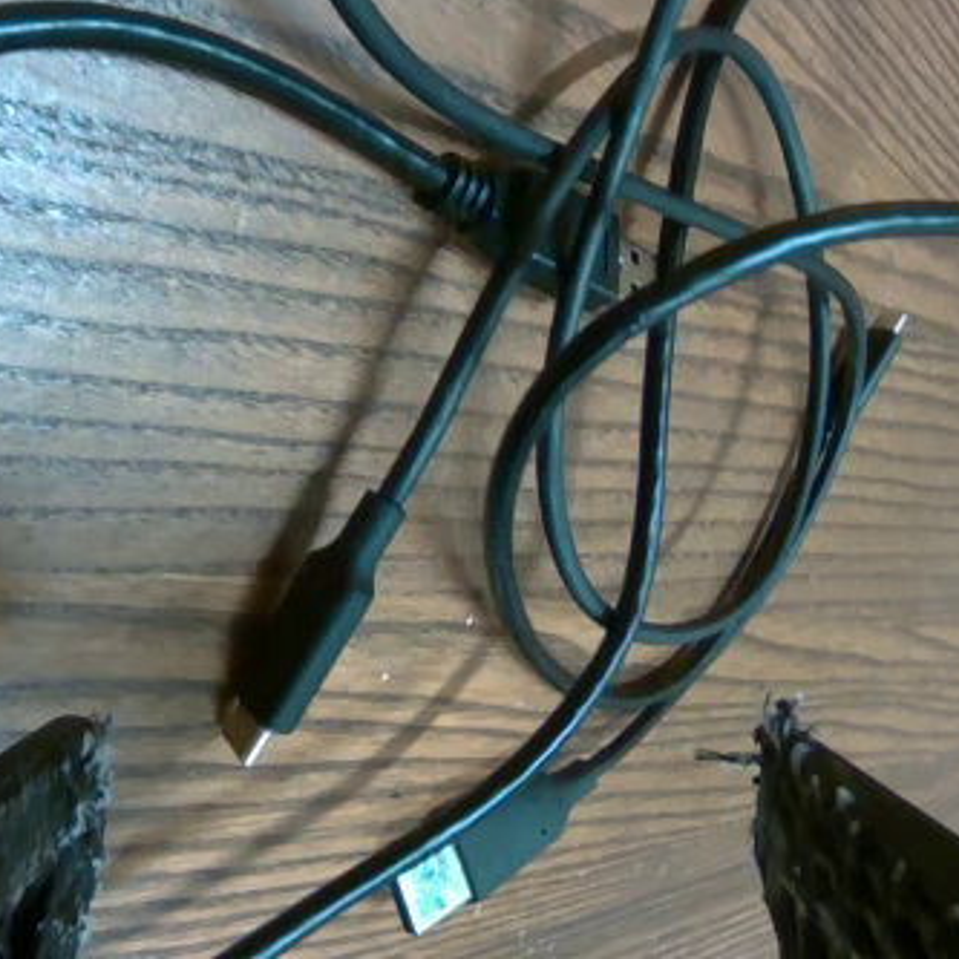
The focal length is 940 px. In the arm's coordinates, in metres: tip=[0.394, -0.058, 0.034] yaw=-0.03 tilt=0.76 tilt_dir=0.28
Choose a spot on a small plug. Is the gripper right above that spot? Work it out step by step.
Small plug: pixel (283, 666)
Going straight down, the gripper lands at: (211, 625)
Error right in the picture ≈ 0.006 m
Error up in the picture ≈ -0.005 m
Picture right, in the arm's axes = (cos(yaw), sin(yaw)) = (cos(-0.03), sin(-0.03)) = (1.000, -0.030)
Picture up, in the arm's axes = (-sin(yaw), cos(yaw)) = (0.030, 1.000)
Move = error right × picture right + error up × picture up = 0.006 × (1.000, -0.030) + (-0.005) × (0.030, 1.000) = (0.006, -0.005) m
Target = tip + move = (0.394, -0.058) + (0.006, -0.005) = (0.400, -0.063) m
Distance to move = √(0.006² + (-0.005)²) = 0.008 m
Lined up (within 0.02 m)? 0.008 < 0.02, so yes
